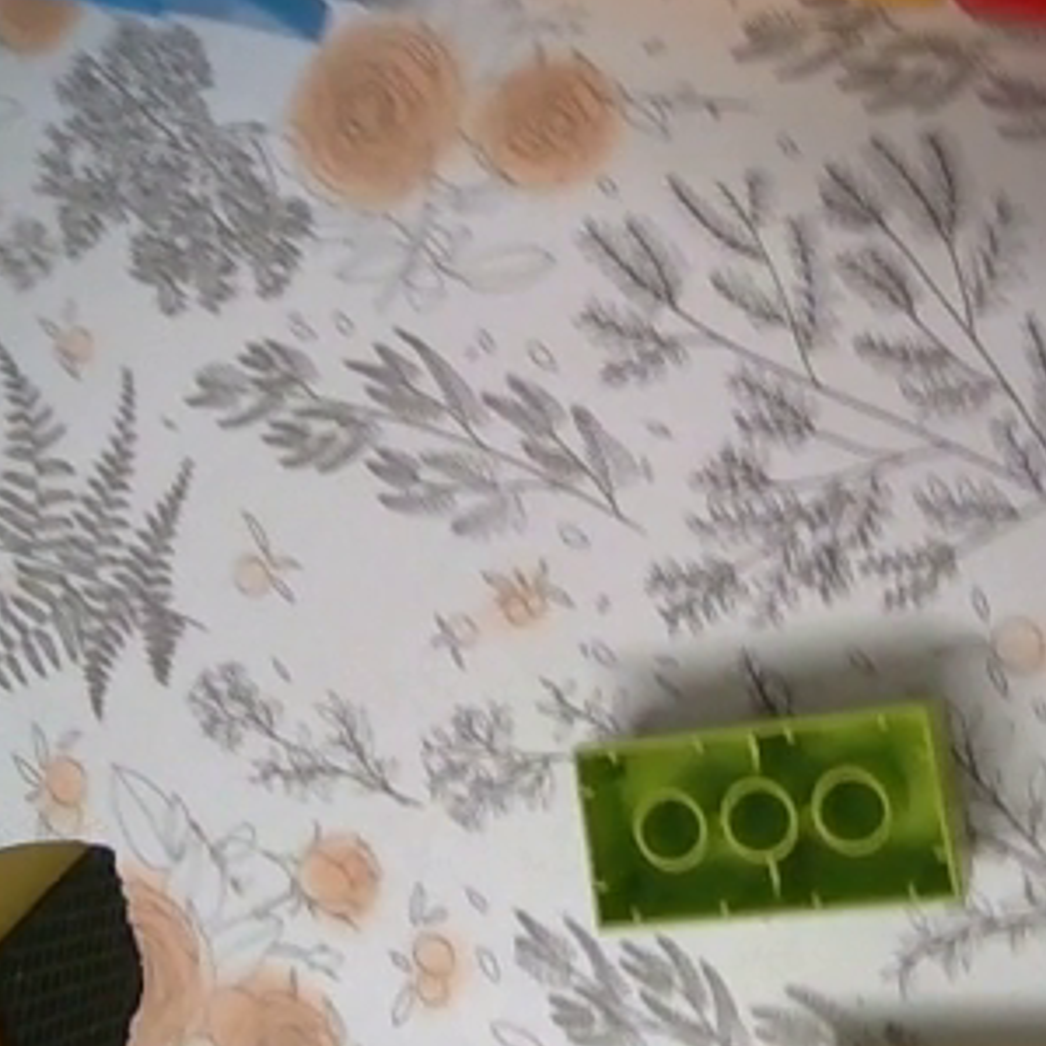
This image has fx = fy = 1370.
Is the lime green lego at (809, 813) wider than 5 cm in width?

no

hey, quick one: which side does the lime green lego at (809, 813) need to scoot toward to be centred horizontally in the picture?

left

